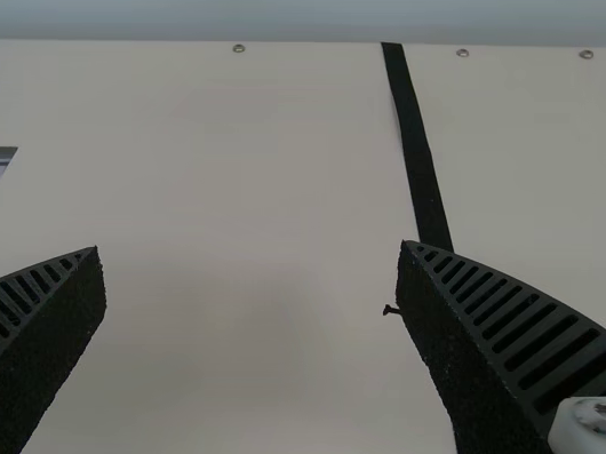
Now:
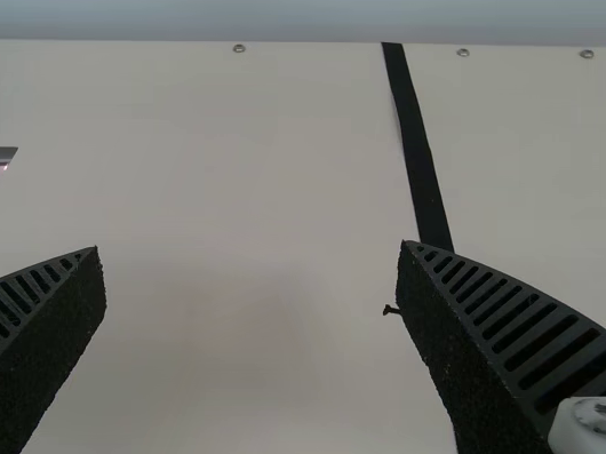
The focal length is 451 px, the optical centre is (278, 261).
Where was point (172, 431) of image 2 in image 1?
[172, 432]
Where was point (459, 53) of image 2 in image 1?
[458, 53]
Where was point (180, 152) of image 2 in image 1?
[179, 152]
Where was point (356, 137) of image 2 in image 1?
[356, 138]
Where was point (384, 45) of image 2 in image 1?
[384, 45]
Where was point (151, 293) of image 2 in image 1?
[151, 293]
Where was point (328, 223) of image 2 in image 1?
[328, 224]
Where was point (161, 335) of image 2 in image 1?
[162, 336]
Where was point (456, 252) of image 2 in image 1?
[456, 252]
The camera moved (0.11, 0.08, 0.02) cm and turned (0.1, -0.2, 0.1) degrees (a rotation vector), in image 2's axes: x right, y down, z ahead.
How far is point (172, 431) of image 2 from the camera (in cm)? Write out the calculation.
Match in image 1: (172, 432)
Lens distortion: small
Without the rotation = (172, 432) rotated by (-0.1, 0.2, -0.1) degrees = (174, 433)
Parallax in x = 174 - 172 = 2 px, too small to triangulate
Estimated depth ≈ 25.7 cm
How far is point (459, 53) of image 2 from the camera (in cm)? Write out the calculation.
Match in image 1: (458, 53)
Lens distortion: small
Without the rotation = (458, 53) rotated by (-0.1, 0.2, -0.1) degrees = (459, 53)
Parallax in x = 459 - 459 = 0 px, too small to triangulate
Estimated depth ≈ 51.5 cm
